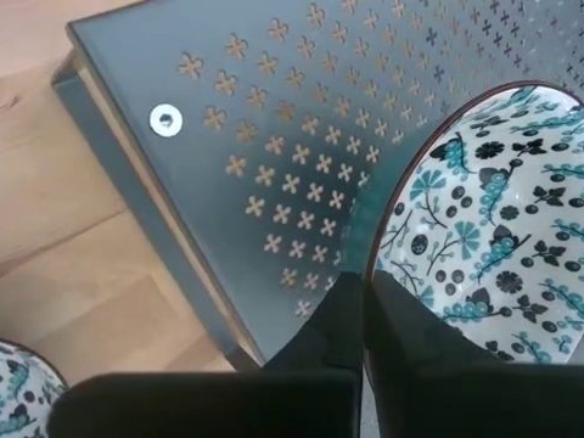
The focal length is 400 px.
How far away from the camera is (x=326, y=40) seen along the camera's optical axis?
0.448 feet

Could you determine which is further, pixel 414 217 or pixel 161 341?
pixel 161 341

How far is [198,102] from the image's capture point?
0.118 meters

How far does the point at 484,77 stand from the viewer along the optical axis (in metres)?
0.186

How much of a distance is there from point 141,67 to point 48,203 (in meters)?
0.163

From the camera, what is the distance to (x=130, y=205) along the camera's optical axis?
258 mm

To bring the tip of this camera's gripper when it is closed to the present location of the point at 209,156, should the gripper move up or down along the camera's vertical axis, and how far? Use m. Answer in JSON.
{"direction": "up", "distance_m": 0.038}

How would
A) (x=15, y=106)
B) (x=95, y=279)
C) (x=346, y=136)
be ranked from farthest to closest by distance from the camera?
1. (x=95, y=279)
2. (x=15, y=106)
3. (x=346, y=136)

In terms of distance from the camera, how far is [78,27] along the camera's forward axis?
0.101 m

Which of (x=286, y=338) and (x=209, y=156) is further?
(x=286, y=338)

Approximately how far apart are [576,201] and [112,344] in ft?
0.911

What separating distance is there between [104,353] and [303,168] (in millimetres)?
210

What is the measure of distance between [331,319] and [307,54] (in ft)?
0.313

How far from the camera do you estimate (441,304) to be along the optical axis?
16.4 centimetres

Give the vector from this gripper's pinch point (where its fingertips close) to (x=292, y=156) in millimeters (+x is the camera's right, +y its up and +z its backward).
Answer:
(-19, 41, -31)

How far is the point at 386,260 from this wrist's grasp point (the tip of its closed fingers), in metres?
0.042

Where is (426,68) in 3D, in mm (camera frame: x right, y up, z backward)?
(57, 64, -164)

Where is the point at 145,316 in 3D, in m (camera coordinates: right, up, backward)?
(-0.100, -0.067, -0.279)

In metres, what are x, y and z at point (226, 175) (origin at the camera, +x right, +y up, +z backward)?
(-0.020, 0.014, -0.127)

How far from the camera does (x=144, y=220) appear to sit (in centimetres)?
26.5

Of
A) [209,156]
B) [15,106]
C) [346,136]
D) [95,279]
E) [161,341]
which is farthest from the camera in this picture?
[161,341]

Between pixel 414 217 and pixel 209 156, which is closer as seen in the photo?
pixel 209 156

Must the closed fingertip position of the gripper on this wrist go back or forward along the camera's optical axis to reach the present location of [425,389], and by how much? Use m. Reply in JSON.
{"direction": "back", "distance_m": 0.051}

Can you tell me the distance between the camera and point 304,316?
157 mm

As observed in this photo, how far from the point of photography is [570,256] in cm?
15.2

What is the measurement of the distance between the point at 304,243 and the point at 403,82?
0.253 ft

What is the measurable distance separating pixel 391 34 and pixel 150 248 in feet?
0.658
